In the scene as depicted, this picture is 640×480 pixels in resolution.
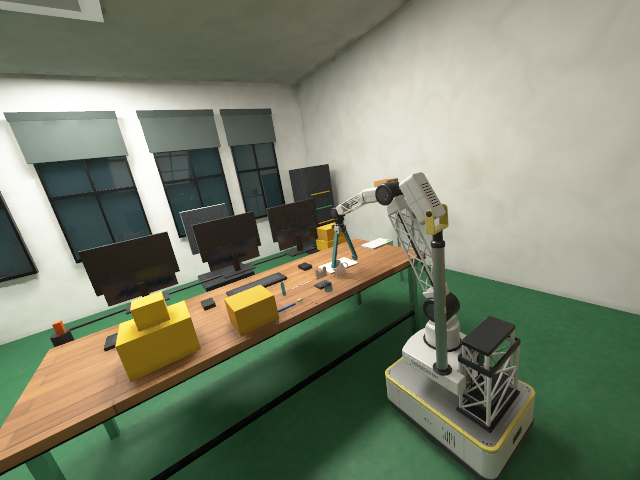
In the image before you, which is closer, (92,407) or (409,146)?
(92,407)

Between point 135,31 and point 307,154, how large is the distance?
10.933ft

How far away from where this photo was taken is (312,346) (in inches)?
96.38

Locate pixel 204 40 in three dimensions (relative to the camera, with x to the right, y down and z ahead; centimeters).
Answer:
(-141.1, -243.8, 315.6)

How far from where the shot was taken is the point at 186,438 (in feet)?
5.718

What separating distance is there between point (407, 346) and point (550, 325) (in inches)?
65.00

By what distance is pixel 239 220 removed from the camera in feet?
7.983

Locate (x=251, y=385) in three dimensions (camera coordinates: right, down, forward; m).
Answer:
(-0.557, 1.184, 2.102)

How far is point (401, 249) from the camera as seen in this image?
7.803ft

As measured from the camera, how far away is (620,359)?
180.8 centimetres

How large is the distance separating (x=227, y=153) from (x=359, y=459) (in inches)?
185.56

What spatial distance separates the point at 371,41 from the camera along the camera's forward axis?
356.5cm

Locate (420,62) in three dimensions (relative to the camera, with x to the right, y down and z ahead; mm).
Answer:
(1206, -2130, 3100)

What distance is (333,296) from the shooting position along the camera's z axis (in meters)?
1.722

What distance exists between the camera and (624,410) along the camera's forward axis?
1.488m

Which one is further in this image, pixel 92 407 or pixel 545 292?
pixel 545 292

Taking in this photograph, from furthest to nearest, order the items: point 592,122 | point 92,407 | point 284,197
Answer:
point 284,197 → point 592,122 → point 92,407

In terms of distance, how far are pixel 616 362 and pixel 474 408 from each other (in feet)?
4.420

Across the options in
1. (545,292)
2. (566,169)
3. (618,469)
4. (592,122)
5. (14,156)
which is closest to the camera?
(618,469)

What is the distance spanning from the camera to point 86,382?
127.2 cm

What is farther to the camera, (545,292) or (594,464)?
(545,292)

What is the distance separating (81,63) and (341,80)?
349.6 centimetres

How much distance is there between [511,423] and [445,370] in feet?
1.274
